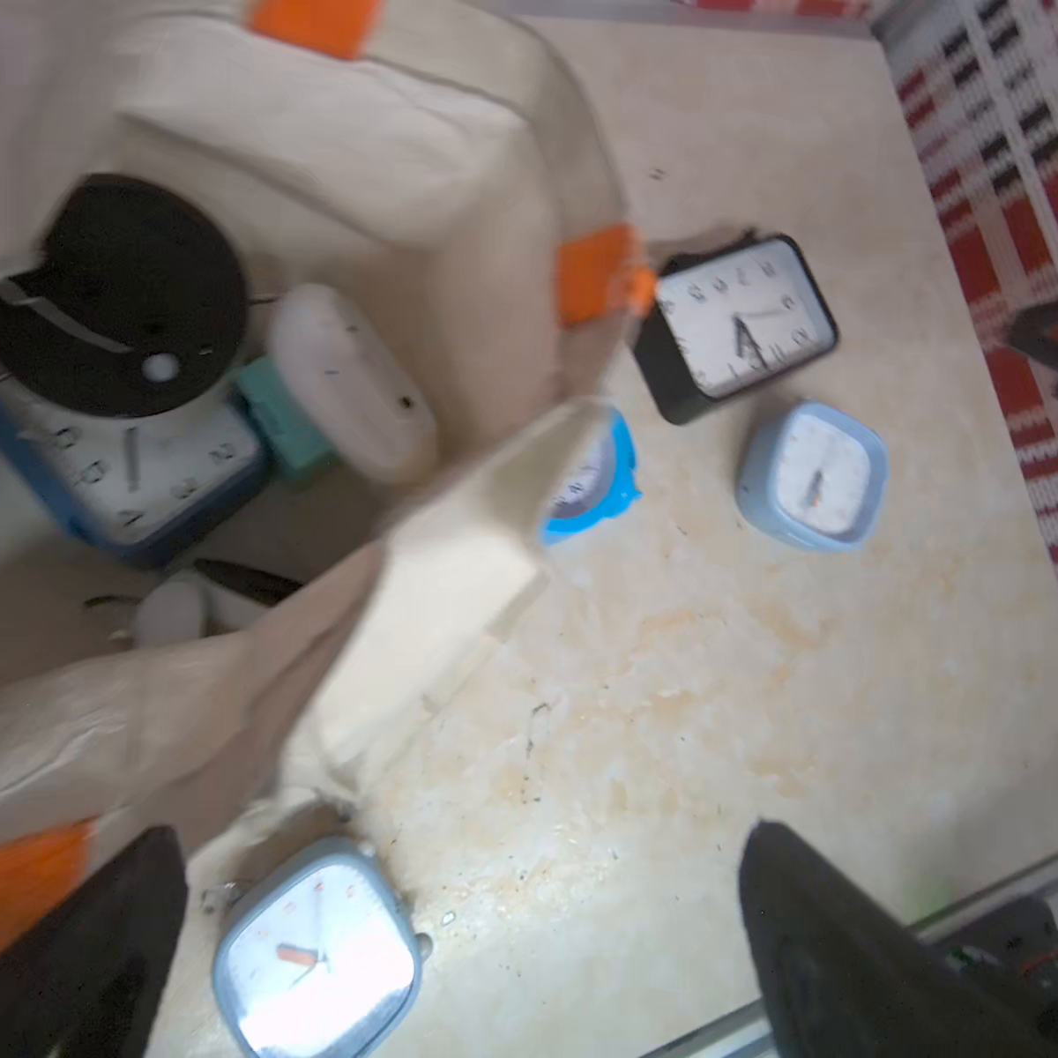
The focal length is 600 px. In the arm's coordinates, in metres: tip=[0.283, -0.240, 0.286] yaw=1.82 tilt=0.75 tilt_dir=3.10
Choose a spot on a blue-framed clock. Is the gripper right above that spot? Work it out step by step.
Blue-framed clock: pixel (136, 484)
Going straight down, the gripper lands at: (340, 731)
Offset right in the image ~ -0.115 m
Offset up in the image ~ 0.122 m
Image right, in the arm's axes = (cos(yaw), sin(yaw)) = (cos(1.82), sin(1.82)) = (-0.247, 0.969)
Image up, in the arm's axes = (-sin(yaw), cos(yaw)) = (-0.969, -0.247)
Move = offset right * image right + offset up * image up = -0.115 * (-0.247, 0.969) + 0.122 * (-0.969, -0.247) = (-0.090, -0.142) m
New position = tip + move = (0.283, -0.240) + (-0.090, -0.142) = (0.193, -0.382) m
Length of the move = sqrt((-0.090)**2 + (-0.142)**2) = 0.168 m
Lined up (within 0.02 m)? 0.168 >= 0.02, so no
